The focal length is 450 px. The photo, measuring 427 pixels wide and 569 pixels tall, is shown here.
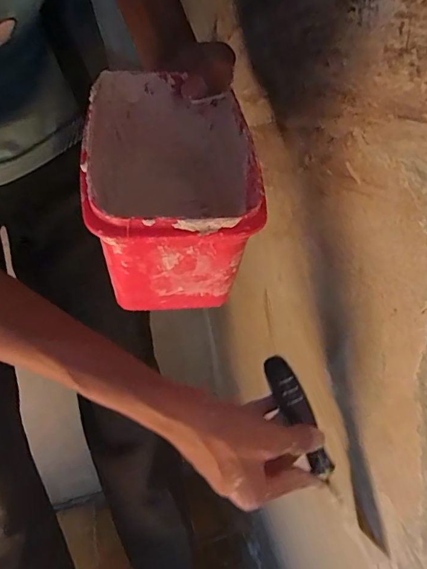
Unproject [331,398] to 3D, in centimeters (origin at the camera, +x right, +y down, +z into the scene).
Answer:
(11.0, 10.6, 41.4)

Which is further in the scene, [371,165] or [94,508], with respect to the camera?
[94,508]

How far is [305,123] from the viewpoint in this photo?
1.116ft

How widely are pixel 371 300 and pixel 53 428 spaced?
93.2 cm

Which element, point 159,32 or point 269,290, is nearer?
point 159,32

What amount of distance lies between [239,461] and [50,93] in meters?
0.381

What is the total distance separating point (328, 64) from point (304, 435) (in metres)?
0.270

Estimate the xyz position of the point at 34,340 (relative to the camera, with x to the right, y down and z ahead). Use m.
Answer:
(-0.127, 0.039, 0.314)

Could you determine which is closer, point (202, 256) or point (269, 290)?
point (202, 256)

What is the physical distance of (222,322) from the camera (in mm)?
795

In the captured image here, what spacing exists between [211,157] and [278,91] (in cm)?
8.7

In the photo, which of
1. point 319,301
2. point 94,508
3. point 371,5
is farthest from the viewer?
point 94,508

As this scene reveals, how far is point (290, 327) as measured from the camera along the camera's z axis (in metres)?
0.473

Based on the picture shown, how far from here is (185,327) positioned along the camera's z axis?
2.929 feet

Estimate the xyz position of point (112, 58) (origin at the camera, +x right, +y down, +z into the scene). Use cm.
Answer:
(-11.2, -24.9, 49.1)

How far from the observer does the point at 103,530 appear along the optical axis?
3.229 ft

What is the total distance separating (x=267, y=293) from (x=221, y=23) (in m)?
0.294

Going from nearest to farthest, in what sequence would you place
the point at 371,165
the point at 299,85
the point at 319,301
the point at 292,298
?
the point at 371,165
the point at 299,85
the point at 319,301
the point at 292,298

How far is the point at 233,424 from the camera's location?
1.064ft

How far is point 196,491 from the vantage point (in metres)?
0.959

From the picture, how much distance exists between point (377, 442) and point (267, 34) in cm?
34.2

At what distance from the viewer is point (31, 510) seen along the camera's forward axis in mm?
552

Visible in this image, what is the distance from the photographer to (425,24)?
0.212 m
